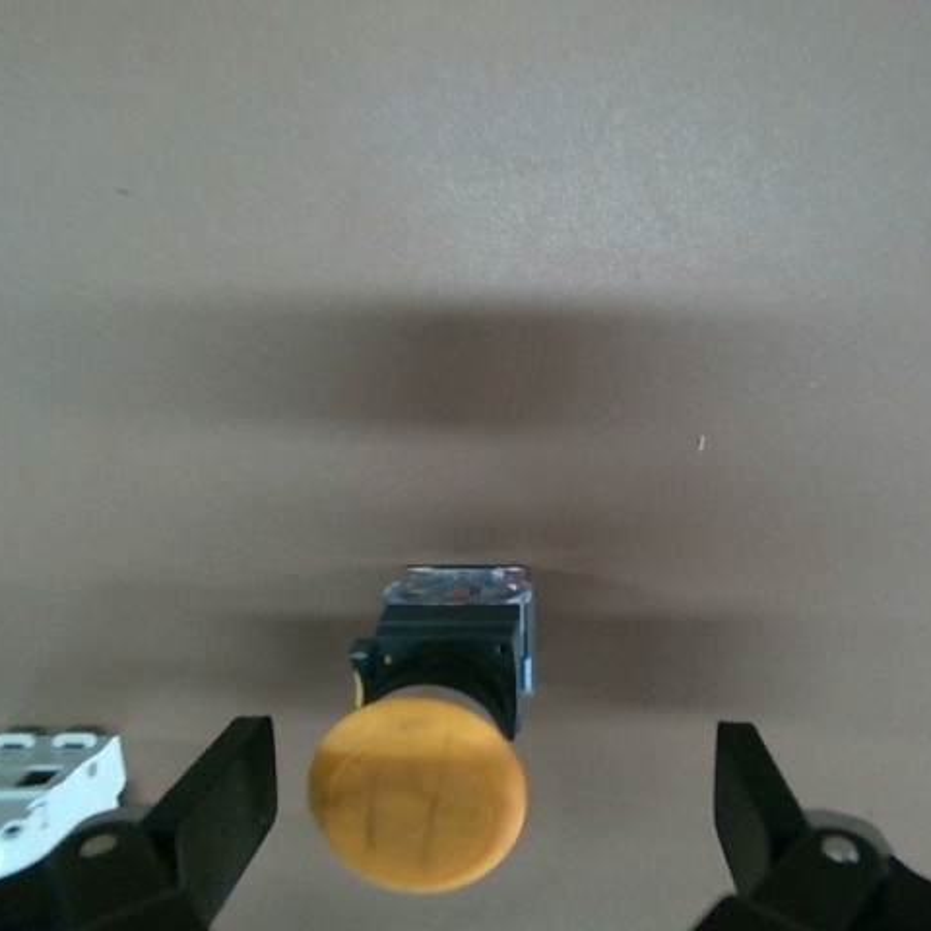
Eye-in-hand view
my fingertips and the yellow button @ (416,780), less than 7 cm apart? yes
